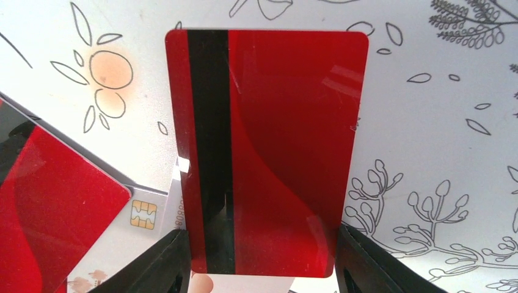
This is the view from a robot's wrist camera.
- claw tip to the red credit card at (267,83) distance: 2.2 inches
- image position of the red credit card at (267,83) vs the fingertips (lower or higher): higher
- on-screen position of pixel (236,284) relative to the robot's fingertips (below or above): below
